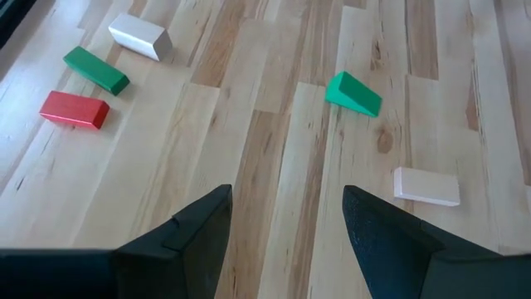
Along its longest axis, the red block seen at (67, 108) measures 2.6 inches.
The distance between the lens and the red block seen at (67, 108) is 11.3 inches.
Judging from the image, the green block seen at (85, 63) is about 3.2 inches long.
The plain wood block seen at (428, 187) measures 1.3 inches across.
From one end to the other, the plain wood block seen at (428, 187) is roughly 2.5 inches.
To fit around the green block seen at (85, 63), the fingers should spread 1.0 inches.
